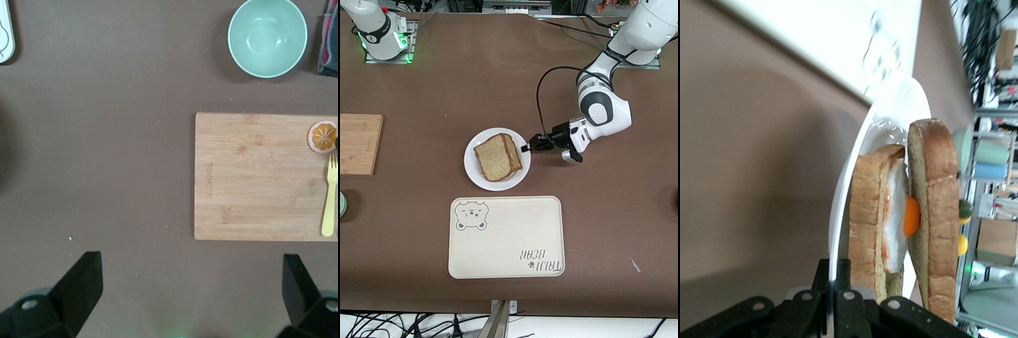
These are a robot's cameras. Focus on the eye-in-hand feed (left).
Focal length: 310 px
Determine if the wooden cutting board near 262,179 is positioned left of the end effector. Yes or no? No.
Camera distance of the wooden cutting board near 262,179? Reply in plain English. The wooden cutting board near 262,179 is at a depth of 0.559m.
